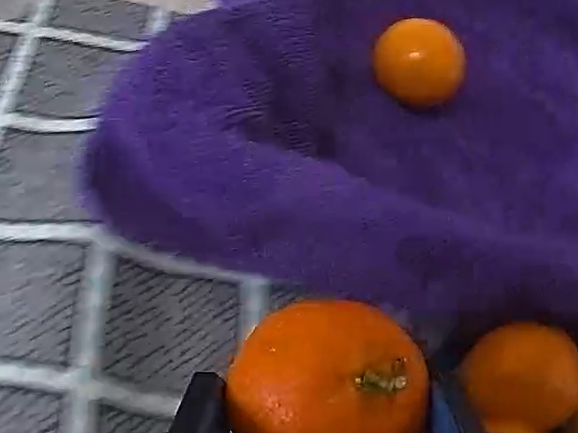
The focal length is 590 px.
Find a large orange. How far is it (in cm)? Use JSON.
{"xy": [329, 395], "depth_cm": 10.1}
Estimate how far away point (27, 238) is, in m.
0.140
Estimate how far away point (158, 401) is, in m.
0.132
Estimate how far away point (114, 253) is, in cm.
14.5
